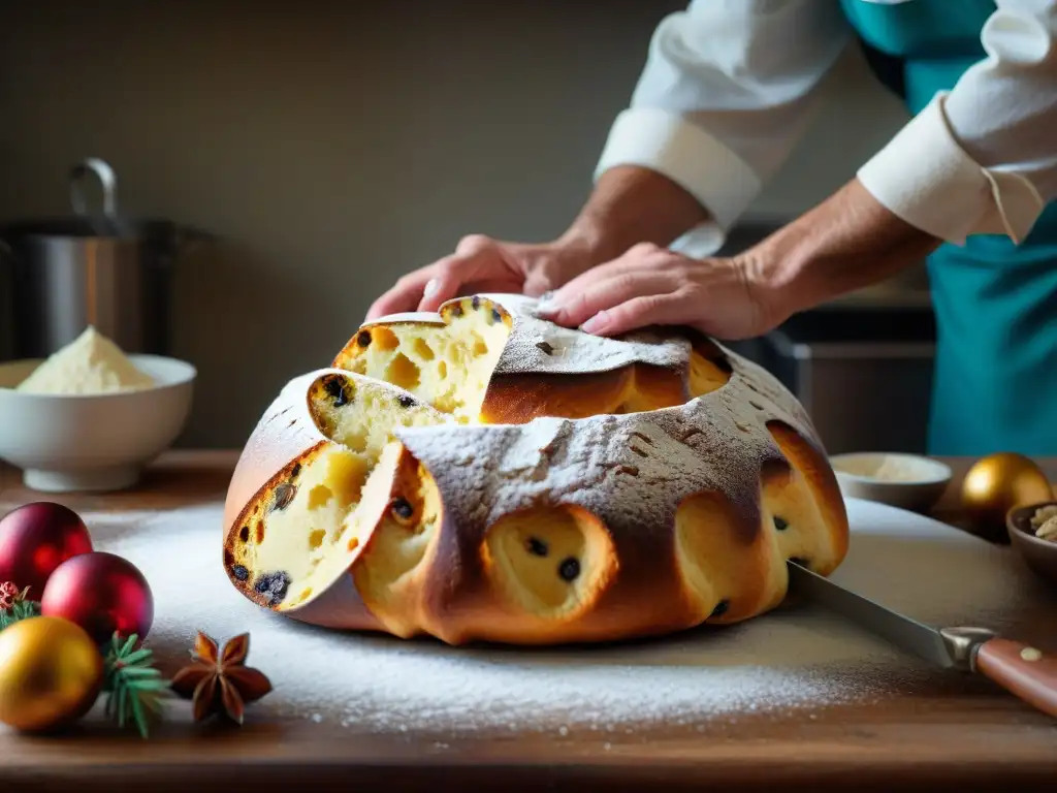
The star anise and the small white bowl seen at (892, 478): which one is nearer to the camera? Answer: the star anise
how much further back is the shirt cuff seen at (949, 183) compared to point (763, 478)
Roughly is fine. Spell it out. Answer: twenty-three centimetres
Give the 3D distance separating the star anise seen at (220, 678) and the shirt cuff seen at (949, 183). Roughly is fine. Spell it out. Answer: sixty-seven centimetres
What distance separates the small white bowl seen at (892, 478) from the pine sprig seen at (133, 685)? Roughly is fine. Spell it out. Answer: sixty-six centimetres
What's the distance to the pine sprig seen at (133, 685) from the camera position? Roughly is fine. Spell it out. Answer: ninety centimetres
Who's farther from the camera here, point (1038, 272) or the shiny bauble seen at (100, 596)? Answer: point (1038, 272)
